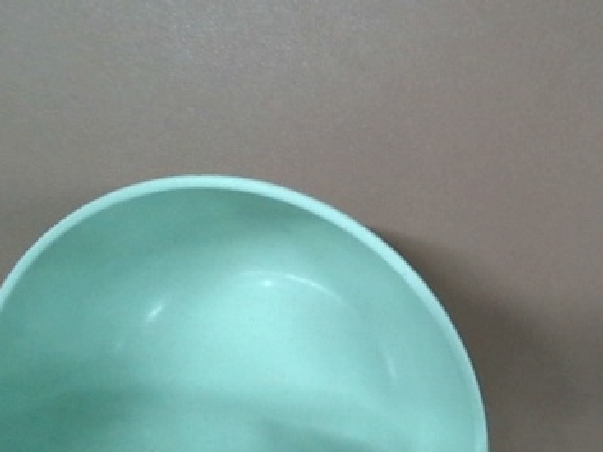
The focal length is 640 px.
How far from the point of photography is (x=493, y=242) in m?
0.192

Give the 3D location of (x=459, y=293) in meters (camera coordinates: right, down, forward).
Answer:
(0.050, 0.021, 0.196)

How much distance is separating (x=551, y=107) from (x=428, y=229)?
53 millimetres

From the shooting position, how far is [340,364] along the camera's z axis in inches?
7.86

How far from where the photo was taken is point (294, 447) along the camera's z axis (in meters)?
0.208

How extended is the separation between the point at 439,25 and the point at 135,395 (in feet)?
0.491

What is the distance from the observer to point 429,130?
194 millimetres

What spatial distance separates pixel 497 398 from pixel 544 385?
0.016 meters

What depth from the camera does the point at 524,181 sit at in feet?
0.615

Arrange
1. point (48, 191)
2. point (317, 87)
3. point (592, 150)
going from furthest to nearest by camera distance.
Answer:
1. point (48, 191)
2. point (317, 87)
3. point (592, 150)

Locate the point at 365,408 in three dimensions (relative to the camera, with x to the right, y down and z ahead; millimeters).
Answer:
(20, 57, 197)

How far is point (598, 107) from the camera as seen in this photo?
0.180 metres

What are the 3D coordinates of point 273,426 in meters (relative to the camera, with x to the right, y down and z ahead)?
(-0.009, 0.066, 0.210)

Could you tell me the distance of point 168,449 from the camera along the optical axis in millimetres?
213

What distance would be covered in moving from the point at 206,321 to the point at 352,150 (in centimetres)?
7.1

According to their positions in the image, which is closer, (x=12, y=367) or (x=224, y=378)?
(x=12, y=367)

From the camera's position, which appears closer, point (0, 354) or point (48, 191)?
point (0, 354)

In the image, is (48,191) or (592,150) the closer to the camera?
(592,150)

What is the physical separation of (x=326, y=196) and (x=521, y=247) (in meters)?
0.064

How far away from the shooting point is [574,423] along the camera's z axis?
19.0 centimetres

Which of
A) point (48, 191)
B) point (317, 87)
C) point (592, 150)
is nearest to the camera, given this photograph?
point (592, 150)

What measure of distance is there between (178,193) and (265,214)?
0.025m

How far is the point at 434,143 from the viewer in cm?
19.4
